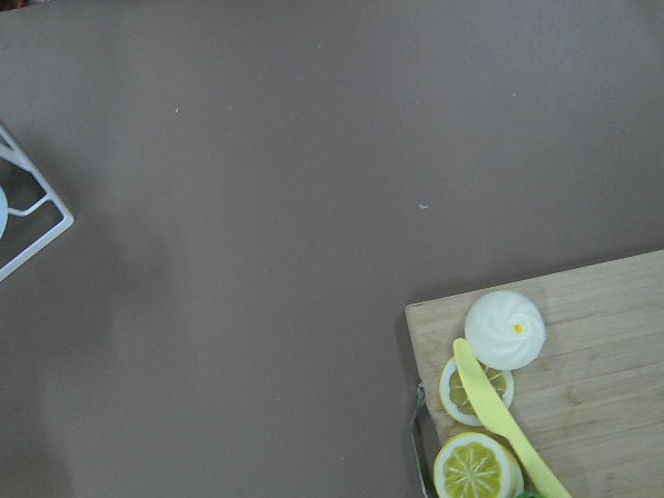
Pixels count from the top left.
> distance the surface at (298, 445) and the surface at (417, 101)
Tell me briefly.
31.0 centimeters
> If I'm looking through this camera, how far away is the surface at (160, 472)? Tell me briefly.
Approximately 41.0 centimeters.
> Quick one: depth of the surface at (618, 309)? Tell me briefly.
Roughly 42.3 centimeters from the viewpoint.
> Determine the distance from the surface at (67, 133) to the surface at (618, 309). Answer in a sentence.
It's about 49.0 centimeters.
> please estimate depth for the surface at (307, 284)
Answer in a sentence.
It's roughly 43.5 centimeters from the lens.
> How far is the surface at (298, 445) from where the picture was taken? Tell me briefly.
Approximately 41.5 centimeters.
